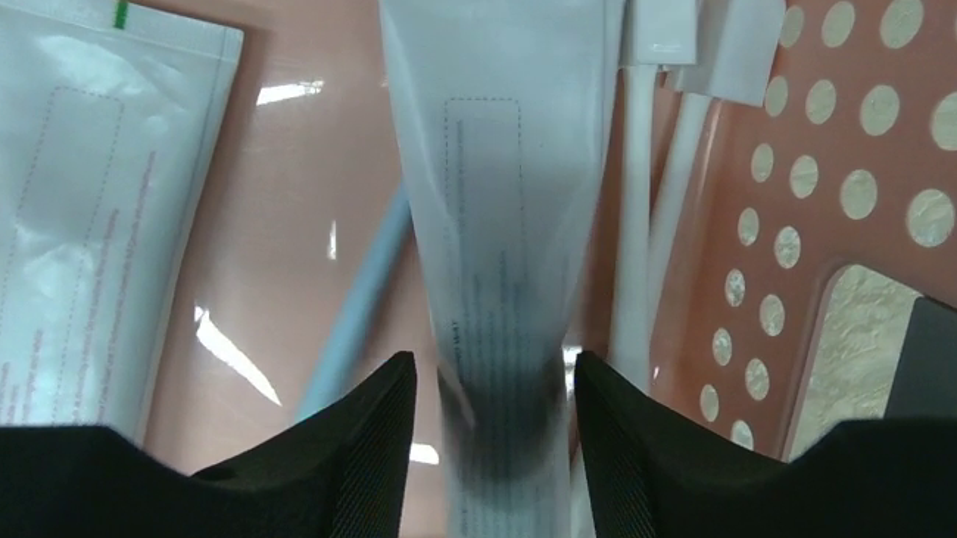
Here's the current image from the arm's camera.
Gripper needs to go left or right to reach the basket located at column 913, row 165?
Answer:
Right
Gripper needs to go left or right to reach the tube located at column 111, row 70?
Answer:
Left
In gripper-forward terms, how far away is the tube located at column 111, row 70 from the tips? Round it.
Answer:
3 cm
